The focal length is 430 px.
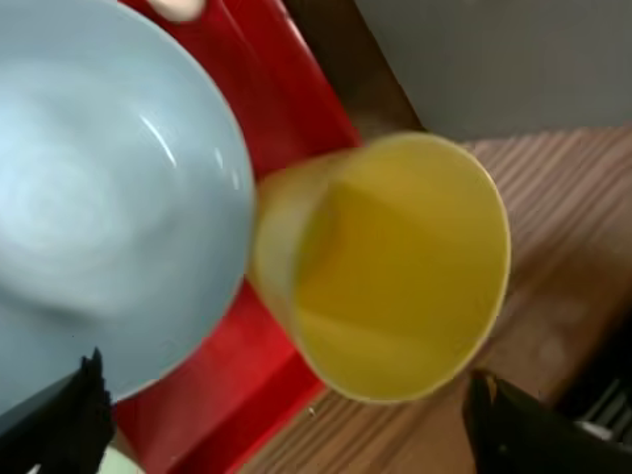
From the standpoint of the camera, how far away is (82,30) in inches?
4.66

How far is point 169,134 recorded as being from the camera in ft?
0.476

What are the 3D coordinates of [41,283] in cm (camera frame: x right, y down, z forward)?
(-9.9, 1.7, 14.7)

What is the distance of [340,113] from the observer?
0.178 metres

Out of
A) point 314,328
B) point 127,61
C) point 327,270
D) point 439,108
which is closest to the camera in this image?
point 127,61

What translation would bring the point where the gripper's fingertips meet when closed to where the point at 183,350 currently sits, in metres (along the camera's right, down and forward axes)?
(-0.033, 0.001, 0.034)

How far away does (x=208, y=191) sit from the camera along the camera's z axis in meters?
0.143

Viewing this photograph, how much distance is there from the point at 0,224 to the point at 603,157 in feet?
1.090

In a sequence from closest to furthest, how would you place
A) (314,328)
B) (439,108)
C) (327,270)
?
1. (314,328)
2. (327,270)
3. (439,108)

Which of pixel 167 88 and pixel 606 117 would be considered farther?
pixel 606 117

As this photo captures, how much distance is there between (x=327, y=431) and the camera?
0.735 feet

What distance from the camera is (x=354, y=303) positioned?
158mm

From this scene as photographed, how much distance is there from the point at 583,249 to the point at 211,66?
265 millimetres

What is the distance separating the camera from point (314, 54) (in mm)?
186

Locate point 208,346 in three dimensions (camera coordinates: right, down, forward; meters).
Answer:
(-0.047, 0.048, 0.184)

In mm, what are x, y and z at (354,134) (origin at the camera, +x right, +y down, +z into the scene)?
(16, -43, 182)

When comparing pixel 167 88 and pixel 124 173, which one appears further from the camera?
pixel 124 173

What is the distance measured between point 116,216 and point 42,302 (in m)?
0.040

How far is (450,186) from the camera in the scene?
134mm

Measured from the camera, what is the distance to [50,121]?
0.461ft

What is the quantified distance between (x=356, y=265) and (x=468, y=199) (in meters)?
0.052

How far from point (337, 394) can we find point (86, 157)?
0.537 ft

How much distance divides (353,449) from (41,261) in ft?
0.601

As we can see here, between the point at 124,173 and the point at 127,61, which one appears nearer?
the point at 127,61

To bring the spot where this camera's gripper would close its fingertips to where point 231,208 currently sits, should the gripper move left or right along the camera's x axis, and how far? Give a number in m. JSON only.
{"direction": "left", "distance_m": 0.020}

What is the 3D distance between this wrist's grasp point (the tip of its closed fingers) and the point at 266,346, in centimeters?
10.5

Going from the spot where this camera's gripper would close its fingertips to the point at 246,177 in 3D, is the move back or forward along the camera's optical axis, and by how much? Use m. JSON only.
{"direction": "forward", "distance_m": 0.032}
